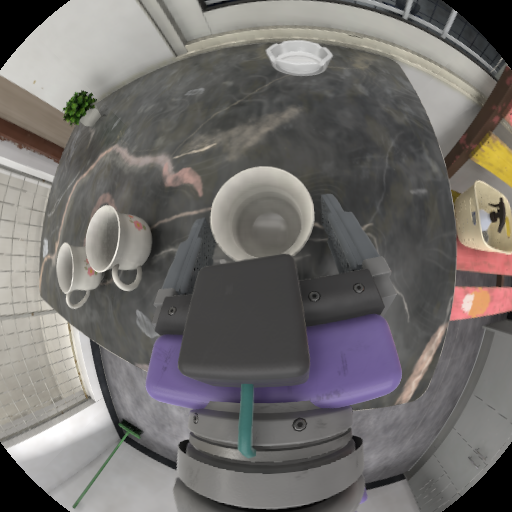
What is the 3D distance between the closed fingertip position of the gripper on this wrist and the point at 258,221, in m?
0.028

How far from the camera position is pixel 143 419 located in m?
1.061

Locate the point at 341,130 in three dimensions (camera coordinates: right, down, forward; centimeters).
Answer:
(10.2, -14.9, 17.7)

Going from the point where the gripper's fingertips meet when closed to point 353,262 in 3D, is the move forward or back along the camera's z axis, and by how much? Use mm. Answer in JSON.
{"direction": "back", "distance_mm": 69}

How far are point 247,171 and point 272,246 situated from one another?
7.8 cm

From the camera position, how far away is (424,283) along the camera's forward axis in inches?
5.99

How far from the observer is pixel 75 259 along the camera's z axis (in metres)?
0.164

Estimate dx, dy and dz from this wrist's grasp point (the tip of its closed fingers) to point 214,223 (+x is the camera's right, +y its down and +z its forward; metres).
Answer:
(-0.035, 0.008, -0.029)

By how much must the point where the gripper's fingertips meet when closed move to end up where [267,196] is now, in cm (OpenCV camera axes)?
(0.3, -2.4, 1.4)

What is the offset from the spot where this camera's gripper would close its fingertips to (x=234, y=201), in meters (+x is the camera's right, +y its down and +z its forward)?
(-0.024, -0.012, -0.012)

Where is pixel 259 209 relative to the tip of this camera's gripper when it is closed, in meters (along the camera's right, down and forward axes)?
(-0.004, -0.014, 0.024)

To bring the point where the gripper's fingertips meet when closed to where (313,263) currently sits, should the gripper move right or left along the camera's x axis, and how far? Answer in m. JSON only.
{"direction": "right", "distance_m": 0.048}

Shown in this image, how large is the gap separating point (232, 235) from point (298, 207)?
5.9cm

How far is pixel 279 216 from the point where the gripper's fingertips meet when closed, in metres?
0.030

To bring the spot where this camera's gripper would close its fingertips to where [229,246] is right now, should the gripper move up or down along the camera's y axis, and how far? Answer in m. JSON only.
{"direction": "down", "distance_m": 0.024}

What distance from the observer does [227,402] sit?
4.4 centimetres

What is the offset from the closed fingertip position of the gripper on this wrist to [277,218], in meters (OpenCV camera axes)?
(0.013, -0.005, 0.025)

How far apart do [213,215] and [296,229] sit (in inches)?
3.12

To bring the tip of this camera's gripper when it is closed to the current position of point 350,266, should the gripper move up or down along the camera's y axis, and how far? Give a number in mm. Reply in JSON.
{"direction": "down", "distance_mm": 36}

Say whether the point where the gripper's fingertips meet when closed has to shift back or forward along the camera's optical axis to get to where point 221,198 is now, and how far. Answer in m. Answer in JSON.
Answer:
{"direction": "back", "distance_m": 0.026}
